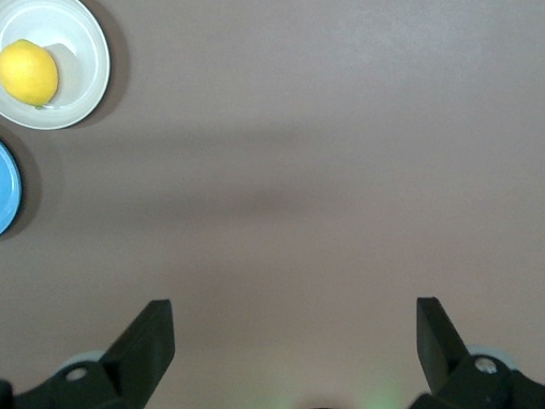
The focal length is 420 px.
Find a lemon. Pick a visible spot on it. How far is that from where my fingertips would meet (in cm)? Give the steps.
Where the fingertips would meet: at (296, 304), depth: about 16.4 cm
Lemon: at (26, 68), depth: about 52.4 cm
Ahead = object depth - fingertip depth = 52.4 - 16.4 = 36.0 cm
Right of the fingertips: about -36.8 cm
Down from the fingertips: about -16.8 cm
Straight-line distance = sqrt(ahead^2 + right^2 + down^2) = sqrt(36.0^2 + (-36.8)^2 + (-16.8)^2) = 54.2 cm
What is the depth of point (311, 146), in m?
0.60
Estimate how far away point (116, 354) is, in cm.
11.4
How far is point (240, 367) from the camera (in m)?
0.66
